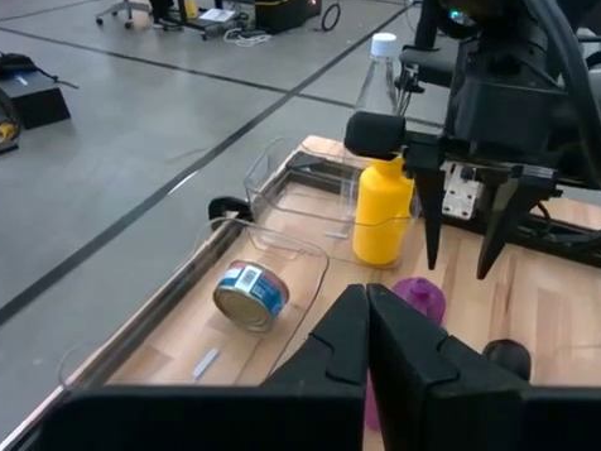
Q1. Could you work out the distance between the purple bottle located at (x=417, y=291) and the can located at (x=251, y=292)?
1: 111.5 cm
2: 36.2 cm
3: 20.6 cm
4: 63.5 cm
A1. 3: 20.6 cm

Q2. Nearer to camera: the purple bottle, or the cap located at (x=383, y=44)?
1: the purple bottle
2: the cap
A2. 1: the purple bottle

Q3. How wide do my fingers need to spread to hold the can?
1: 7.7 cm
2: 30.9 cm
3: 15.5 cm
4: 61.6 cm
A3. 1: 7.7 cm

